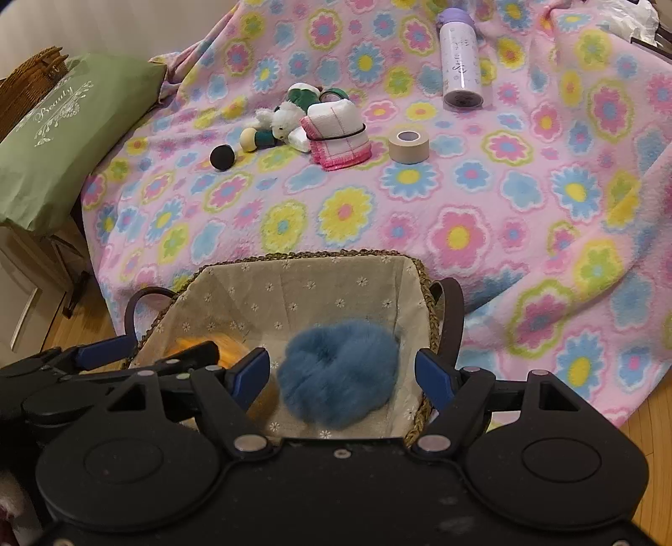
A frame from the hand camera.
What distance separates the blue fluffy ball at [337, 374] from the camera? (Unit: millimeters) -> 245 millimetres
To pick up the blue fluffy ball at [337, 374], how wide is it across? (Unit: millimeters) -> 103 millimetres
Work out how far the blue fluffy ball at [337, 374] is from the woven basket at [293, 285]. (Unit: millimeters) -> 105 millimetres
